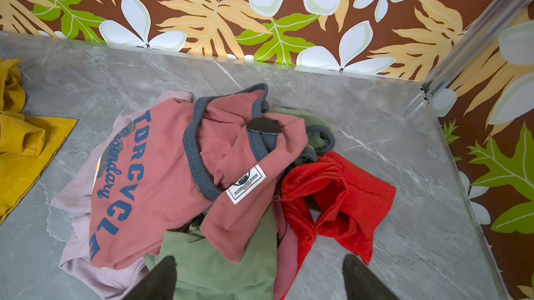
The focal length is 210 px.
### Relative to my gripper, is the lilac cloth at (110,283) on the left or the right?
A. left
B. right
A

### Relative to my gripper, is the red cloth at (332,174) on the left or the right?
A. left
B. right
B

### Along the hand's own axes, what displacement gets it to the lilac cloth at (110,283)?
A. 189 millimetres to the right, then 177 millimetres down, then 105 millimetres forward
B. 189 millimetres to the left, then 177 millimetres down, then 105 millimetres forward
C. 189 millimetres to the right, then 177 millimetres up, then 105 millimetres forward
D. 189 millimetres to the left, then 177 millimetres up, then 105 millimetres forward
B

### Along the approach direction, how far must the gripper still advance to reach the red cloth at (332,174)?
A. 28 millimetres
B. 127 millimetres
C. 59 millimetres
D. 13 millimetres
B

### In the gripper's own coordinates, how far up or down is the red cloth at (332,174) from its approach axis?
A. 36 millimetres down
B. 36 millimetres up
A

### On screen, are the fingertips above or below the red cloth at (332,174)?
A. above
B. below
B

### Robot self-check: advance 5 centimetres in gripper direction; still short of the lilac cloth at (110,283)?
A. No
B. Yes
B

